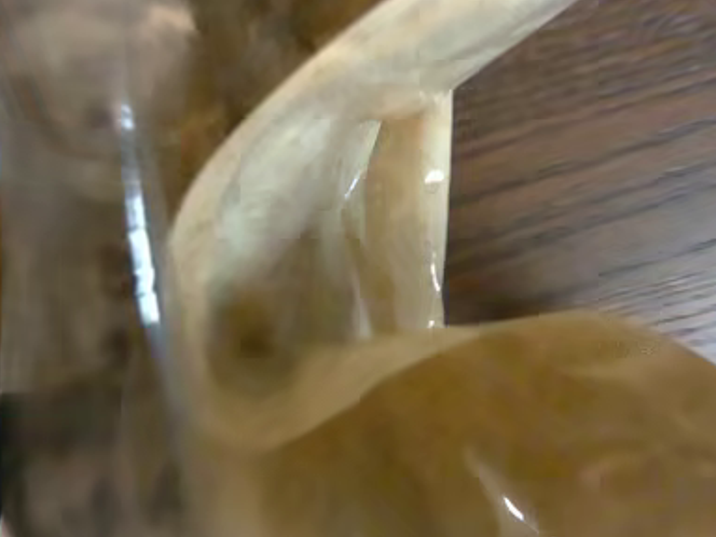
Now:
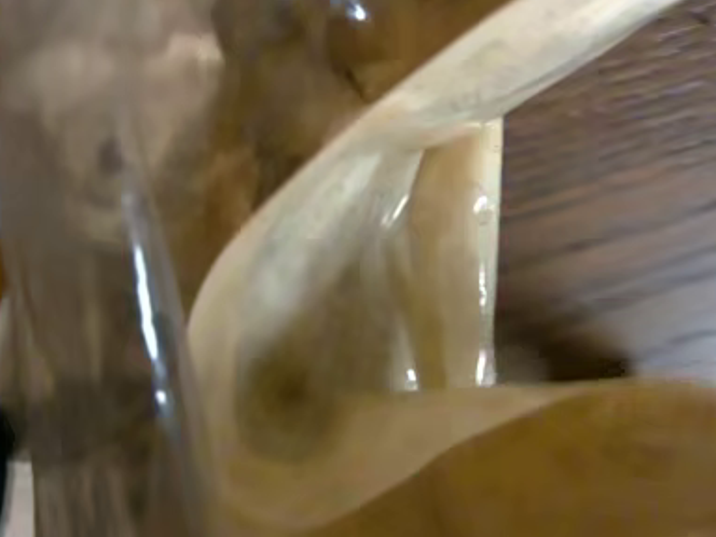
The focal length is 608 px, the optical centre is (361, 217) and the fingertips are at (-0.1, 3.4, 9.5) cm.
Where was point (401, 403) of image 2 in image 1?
[354, 350]
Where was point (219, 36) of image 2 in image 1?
[193, 7]
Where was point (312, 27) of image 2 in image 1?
[277, 0]
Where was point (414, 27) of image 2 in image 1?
out of view
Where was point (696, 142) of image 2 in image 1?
[621, 88]
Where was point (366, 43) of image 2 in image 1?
[324, 15]
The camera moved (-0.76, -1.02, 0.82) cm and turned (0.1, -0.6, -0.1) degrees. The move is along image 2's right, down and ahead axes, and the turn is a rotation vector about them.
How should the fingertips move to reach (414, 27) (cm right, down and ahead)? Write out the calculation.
In image 1: out of view, so can't triangulate
Depth ≈ 9.1 cm
Right of the camera = (x − centre x) × depth ÷ focal length = (414 − 361) × 9.1 ÷ 608 = 0.8 cm
Down from the camera = (y − centre y) × depth ÷ focal length = (27 − 217) × 9.1 ÷ 608 = -2.8 cm
Offset = (right, down, depth) − fingertips = (0.8, -2.8, 9.1) − (-0.1, 3.4, 9.5) = (0.9, -6.2, -0.4) cm
If I closed now, would that point be between the fingertips? no
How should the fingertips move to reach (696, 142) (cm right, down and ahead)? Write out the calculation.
In image 1: (621, 88)
Lens distortion: small
With the camera's turn undone = (621, 88) rotated by (-0.1, 0.6, 0.1) degrees = (629, 89)
Shift in x = 629 − 696 = -67 px
Pixels from centre = 629 − 361 = 268 px
Depth = (focal length × move right − pixels from centre × move ahead) ÷ shift = (608 × (-0.76) − 268 × 0.82) ÷ (-67) = (-462.08 − 219.76) ÷ (-67) = -681.84 ÷ (-67) = 10.2 cm
Right of the camera = (x − centre x) × depth ÷ focal length = (696 − 361) × 10.2 ÷ 608 = 5.6 cm
Down from the camera = (y − centre y) × depth ÷ focal length = (142 − 217) × 10.2 ÷ 608 = -1.3 cm
Offset = (right, down, depth) − fingertips = (5.6, -1.3, 10.2) − (-0.1, 3.4, 9.5) = (5.7, -4.7, 0.7) cm
If I closed now, would that point be between the fingertips? no
